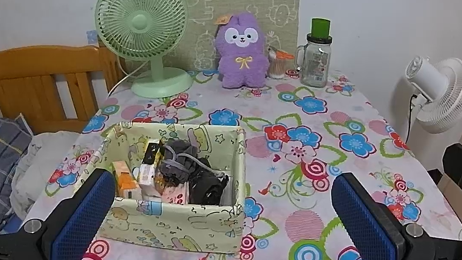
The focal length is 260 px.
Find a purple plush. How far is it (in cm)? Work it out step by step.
Pixel: (242, 49)
Endpoints: (218, 55), (266, 47)
Apparent size = √((266 - 218)² + (55 - 47)²) = 49 px
Real size ≈ 13.5 cm
Depth = focal length × real size / apparent size = 260 × 13.5 / 49 = 71.6 cm
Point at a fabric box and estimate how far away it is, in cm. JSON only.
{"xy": [176, 220], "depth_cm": 25.4}
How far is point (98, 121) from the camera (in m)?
0.570
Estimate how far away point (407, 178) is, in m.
0.368
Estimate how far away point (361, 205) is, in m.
0.081
